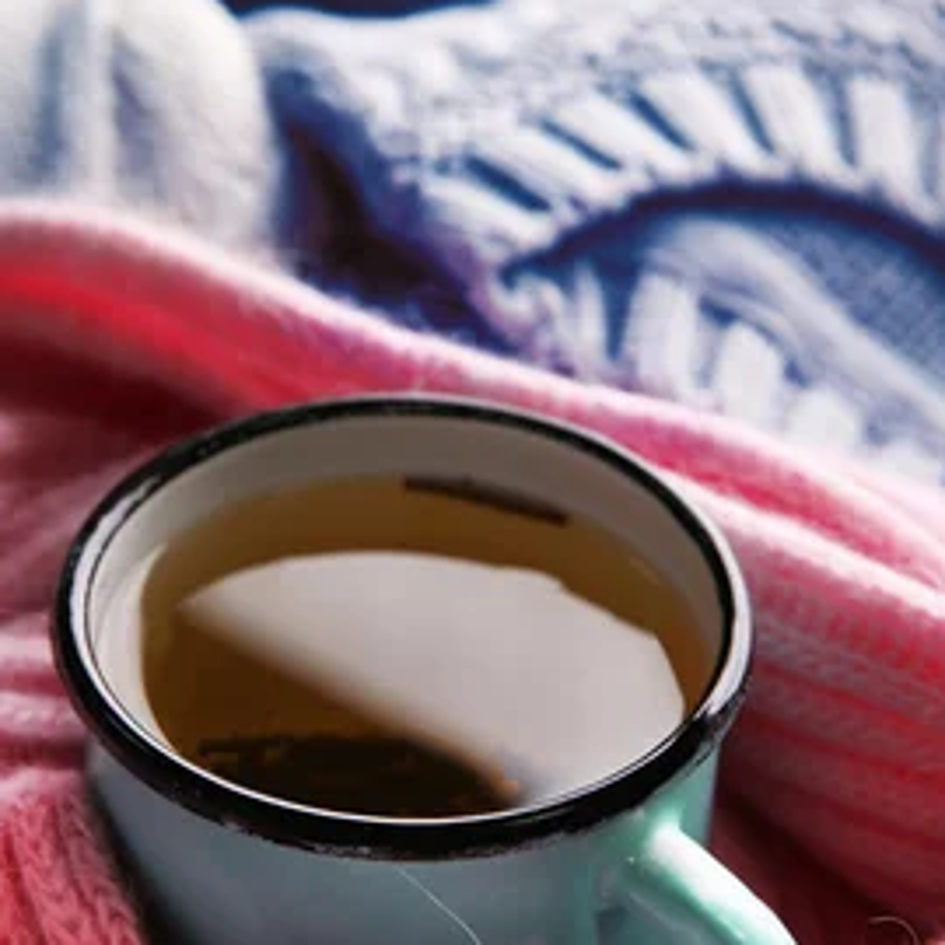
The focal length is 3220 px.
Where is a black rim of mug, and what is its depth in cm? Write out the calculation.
Pixel: (341, 824)
Edges: (54, 635), (740, 691)
Size in pixels = √((740 − 54)² + (691 − 635)²) = 688 px
Physical size ≈ 7.8 cm
Distance from the camera = focal length × physical size ÷ size in pixels = 3220 × 7.8 ÷ 688 = 36.5 cm
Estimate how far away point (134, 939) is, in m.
0.386
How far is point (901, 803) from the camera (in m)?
0.421
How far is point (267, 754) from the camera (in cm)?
39.4
